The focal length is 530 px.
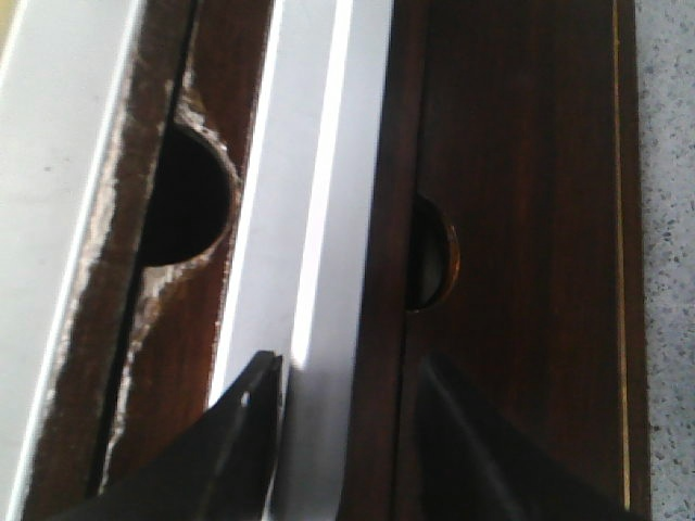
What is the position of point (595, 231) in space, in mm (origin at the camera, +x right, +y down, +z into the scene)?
(99, -3, 215)

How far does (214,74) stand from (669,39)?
20.3 centimetres

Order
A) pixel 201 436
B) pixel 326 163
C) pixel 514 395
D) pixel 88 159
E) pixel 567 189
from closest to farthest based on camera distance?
pixel 201 436, pixel 326 163, pixel 88 159, pixel 514 395, pixel 567 189

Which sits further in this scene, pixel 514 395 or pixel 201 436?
pixel 514 395

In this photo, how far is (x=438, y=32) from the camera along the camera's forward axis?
199mm

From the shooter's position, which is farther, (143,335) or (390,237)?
(390,237)

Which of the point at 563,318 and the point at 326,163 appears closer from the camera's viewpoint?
the point at 326,163

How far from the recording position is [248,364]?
0.344 ft

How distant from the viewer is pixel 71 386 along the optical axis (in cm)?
12.8

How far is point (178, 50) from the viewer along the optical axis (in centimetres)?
15.0

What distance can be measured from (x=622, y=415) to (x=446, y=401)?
0.139 metres

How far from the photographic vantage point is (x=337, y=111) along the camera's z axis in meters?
0.124

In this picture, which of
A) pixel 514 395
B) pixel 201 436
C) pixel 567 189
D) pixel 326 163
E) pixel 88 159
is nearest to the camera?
pixel 201 436

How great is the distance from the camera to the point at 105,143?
5.64 inches

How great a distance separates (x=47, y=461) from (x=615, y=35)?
0.879ft

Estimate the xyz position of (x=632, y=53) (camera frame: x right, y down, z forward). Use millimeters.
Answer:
(131, -85, 249)

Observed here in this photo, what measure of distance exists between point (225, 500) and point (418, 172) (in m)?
0.125

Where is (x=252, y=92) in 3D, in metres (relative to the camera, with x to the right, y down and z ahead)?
(-0.028, -0.042, 0.156)

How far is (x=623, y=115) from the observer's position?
0.238m

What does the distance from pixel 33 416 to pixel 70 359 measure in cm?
1.6

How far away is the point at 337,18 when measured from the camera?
132 millimetres

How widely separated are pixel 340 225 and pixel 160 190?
0.183 ft

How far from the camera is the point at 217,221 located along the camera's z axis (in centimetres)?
14.7
